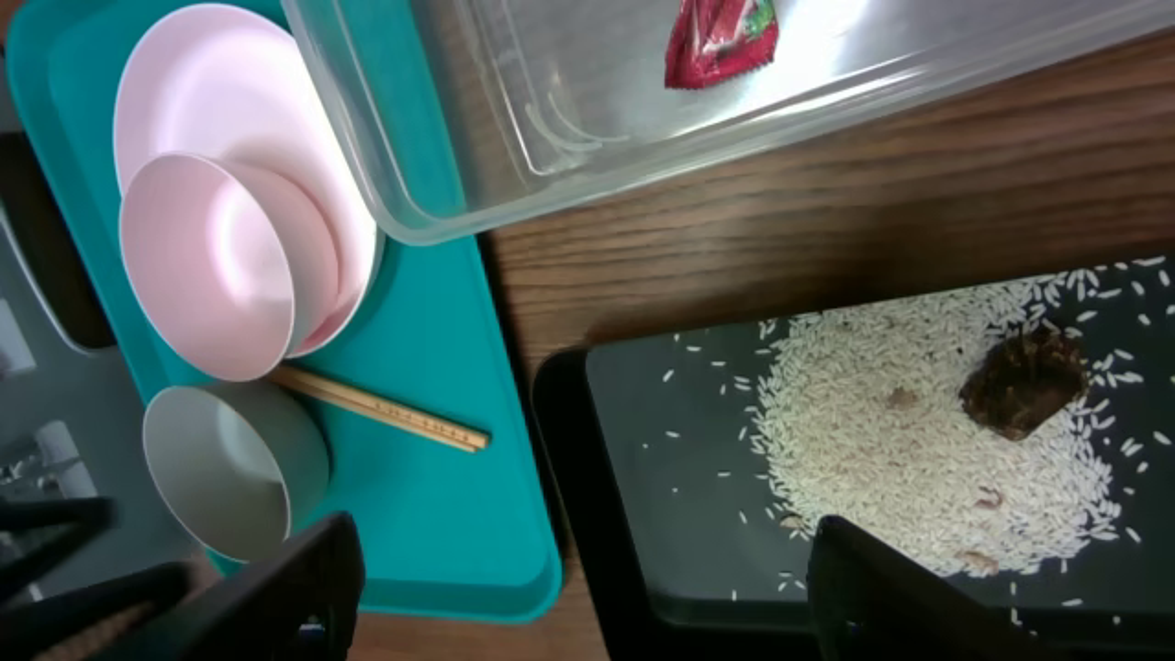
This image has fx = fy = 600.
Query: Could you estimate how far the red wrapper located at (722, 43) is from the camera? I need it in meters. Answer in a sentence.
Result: The z-distance from the camera to the red wrapper located at (722, 43) is 0.221 m.
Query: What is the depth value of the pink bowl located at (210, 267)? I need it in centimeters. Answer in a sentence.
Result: Relative to the camera, the pink bowl located at (210, 267) sits at a depth of 35.9 cm.
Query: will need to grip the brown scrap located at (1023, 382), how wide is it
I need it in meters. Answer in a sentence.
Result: Edge to edge, the brown scrap located at (1023, 382) spans 0.031 m.
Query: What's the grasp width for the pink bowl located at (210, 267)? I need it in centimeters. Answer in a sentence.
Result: To grasp the pink bowl located at (210, 267), the gripper must open about 12.0 cm.
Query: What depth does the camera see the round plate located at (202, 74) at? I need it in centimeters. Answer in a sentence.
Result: The distance between the lens and the round plate located at (202, 74) is 31.7 cm.
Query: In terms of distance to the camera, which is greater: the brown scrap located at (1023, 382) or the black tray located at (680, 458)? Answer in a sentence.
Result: In terms of distance to the camera, between the brown scrap located at (1023, 382) and the black tray located at (680, 458) the larger belongs to the black tray.
